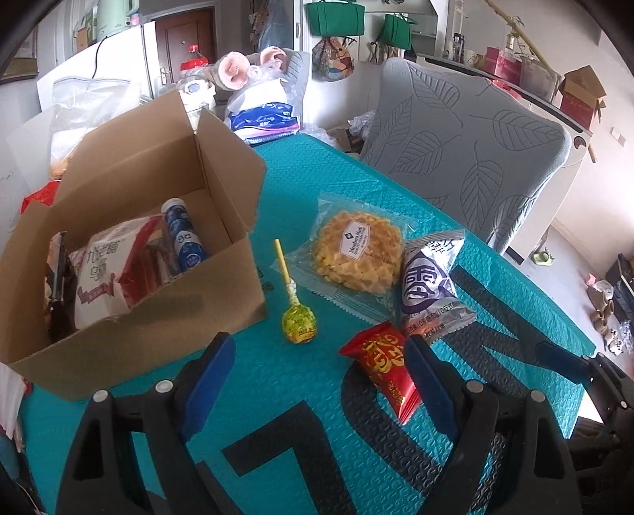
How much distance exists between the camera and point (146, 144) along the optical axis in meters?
0.238

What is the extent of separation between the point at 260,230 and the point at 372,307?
14.3 centimetres

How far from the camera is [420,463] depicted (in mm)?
111

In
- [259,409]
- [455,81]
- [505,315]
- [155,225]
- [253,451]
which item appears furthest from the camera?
[455,81]

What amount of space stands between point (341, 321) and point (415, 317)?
0.058 meters

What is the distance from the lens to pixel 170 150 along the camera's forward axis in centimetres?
25.2

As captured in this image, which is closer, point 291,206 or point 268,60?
point 291,206

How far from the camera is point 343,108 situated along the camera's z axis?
190.4cm

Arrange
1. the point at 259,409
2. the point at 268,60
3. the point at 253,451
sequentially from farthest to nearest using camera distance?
the point at 268,60, the point at 259,409, the point at 253,451

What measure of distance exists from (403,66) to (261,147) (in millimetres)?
381

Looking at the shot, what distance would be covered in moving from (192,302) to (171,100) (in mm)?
420

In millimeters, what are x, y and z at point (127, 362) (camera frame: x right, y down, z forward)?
(-135, 73, 124)

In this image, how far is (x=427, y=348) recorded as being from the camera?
0.093m

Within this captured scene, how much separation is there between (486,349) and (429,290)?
8.4 centimetres

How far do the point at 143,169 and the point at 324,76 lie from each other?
1840mm

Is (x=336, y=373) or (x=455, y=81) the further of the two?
(x=455, y=81)

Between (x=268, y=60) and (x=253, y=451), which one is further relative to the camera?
(x=268, y=60)

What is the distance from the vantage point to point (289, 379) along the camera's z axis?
157 millimetres

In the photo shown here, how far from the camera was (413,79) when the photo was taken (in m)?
0.413

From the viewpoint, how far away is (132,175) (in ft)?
0.781

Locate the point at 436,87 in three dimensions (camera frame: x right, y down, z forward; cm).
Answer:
(25.7, -37.0, 39.3)

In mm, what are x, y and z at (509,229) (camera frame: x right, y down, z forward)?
(344, -54, 341)

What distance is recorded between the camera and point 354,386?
15.4cm
